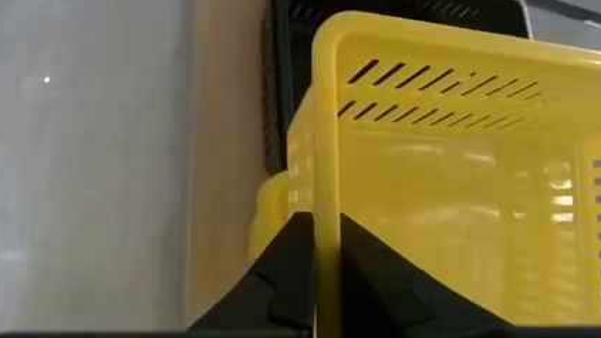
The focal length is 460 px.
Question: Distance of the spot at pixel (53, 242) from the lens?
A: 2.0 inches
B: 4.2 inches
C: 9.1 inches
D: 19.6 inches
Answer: C

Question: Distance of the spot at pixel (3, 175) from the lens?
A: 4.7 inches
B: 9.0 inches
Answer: B

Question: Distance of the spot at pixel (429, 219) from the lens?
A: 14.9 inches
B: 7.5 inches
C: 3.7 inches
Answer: B

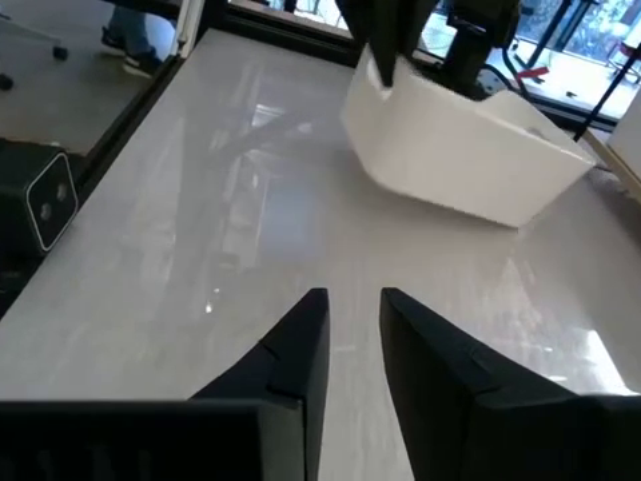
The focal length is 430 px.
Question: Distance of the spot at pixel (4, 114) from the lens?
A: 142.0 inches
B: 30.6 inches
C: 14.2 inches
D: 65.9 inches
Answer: D

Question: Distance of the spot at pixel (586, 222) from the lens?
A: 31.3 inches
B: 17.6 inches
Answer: B

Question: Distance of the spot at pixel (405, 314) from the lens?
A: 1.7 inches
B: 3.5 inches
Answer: B

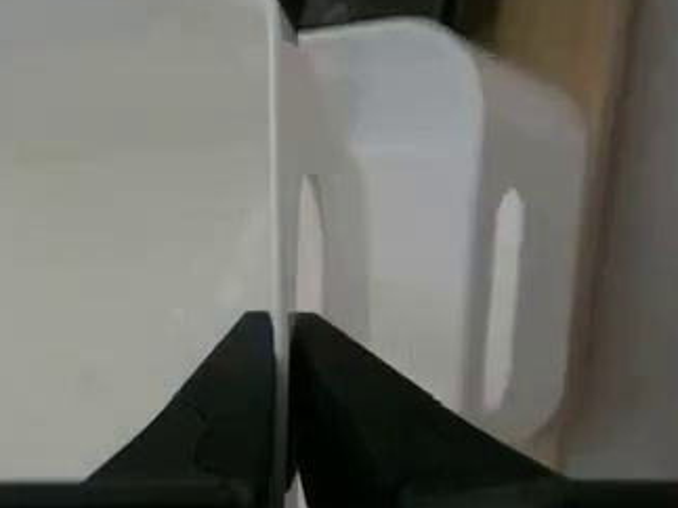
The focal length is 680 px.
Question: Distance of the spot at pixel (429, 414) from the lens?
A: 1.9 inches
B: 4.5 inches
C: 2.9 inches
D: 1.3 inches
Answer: C

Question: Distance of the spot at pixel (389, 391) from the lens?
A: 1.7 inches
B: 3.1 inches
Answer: B

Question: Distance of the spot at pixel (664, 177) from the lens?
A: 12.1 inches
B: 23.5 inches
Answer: A

